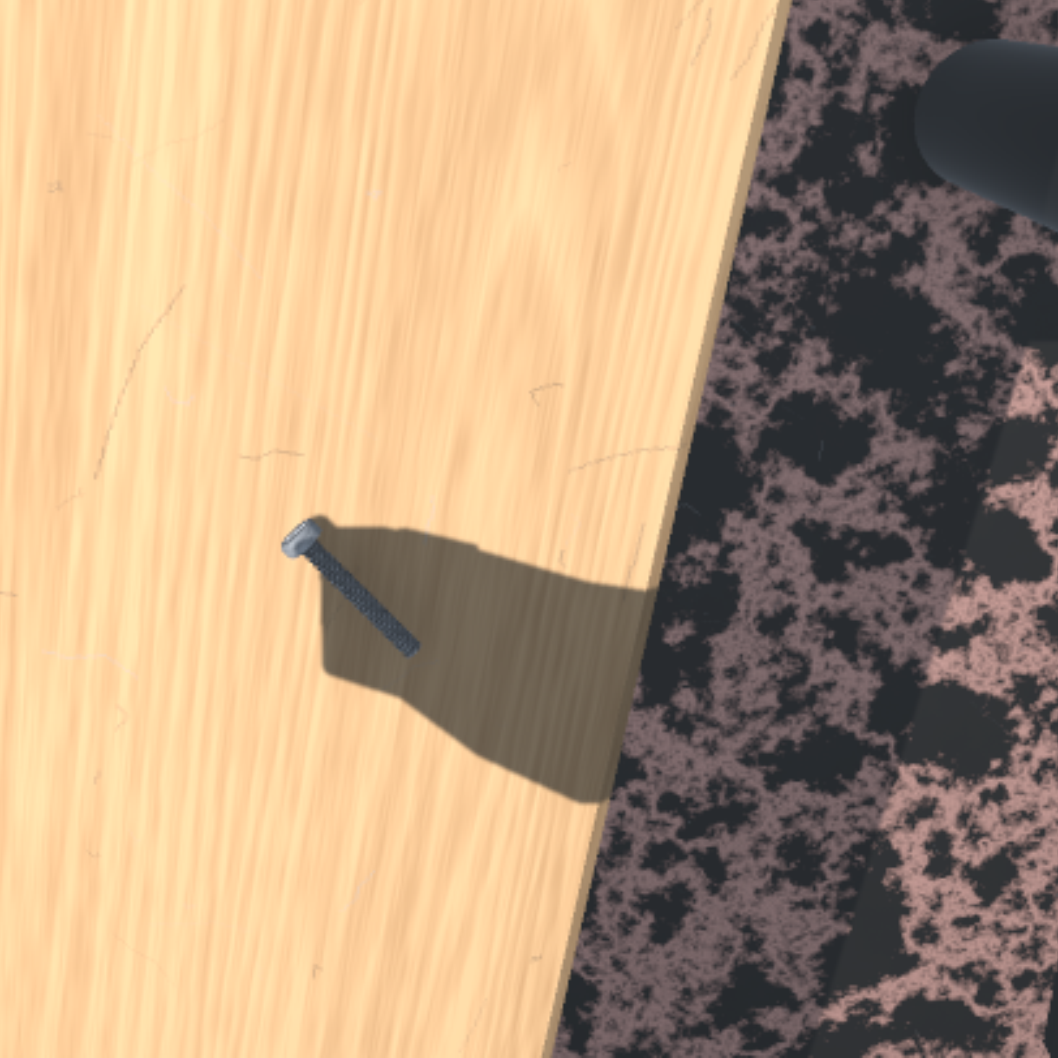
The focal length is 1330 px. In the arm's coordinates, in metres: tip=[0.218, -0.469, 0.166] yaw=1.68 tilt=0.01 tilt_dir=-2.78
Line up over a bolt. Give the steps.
Bolt: pixel (347, 585)
Spot straight below the gripper: (482, 540)
Gap right in the picture ≈ -0.018 m
Gap up in the picture ≈ -0.005 m
Picture right, in the arm's axes = (cos(yaw), sin(yaw)) = (cos(1.68), sin(1.68)) = (-0.109, 0.994)
Picture up, in the arm's axes = (-sin(yaw), cos(yaw)) = (-0.994, -0.109)
Move = gap right × picture right + gap up × picture up = -0.018 × (-0.109, 0.994) + (-0.005) × (-0.994, -0.109) = (0.007, -0.017) m
New position = tip + move = (0.218, -0.469) + (0.007, -0.017) = (0.225, -0.486) m
Length of the move = √(0.007² + (-0.017)²) = 0.018 m
Lined up to begin with (within 0.02 m)? 0.018 < 0.02, so yes
